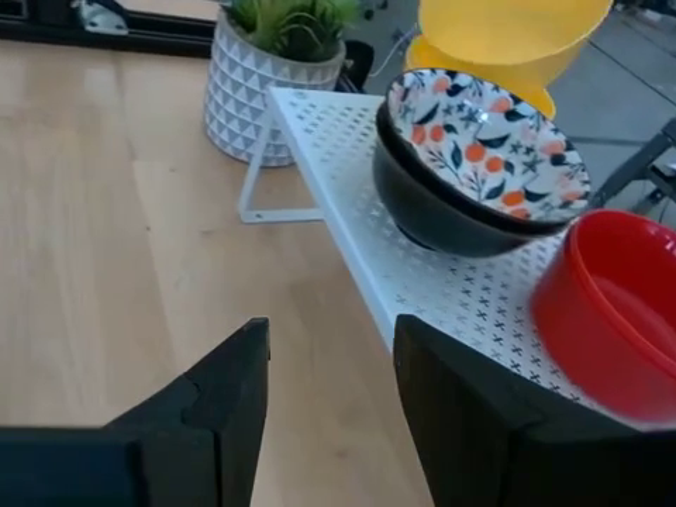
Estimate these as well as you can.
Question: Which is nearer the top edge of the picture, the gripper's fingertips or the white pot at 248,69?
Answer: the white pot at 248,69

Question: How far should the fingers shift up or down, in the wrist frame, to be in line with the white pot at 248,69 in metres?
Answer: up: 0.069 m

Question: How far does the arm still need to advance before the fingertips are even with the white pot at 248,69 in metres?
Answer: 0.359 m

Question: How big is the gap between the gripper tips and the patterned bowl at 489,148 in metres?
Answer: 0.232 m

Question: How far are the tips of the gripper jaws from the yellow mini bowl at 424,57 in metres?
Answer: 0.314 m

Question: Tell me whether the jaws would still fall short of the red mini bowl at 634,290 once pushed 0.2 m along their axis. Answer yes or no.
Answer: no

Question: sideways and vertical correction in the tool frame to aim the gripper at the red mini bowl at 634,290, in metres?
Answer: right: 0.206 m, down: 0.063 m

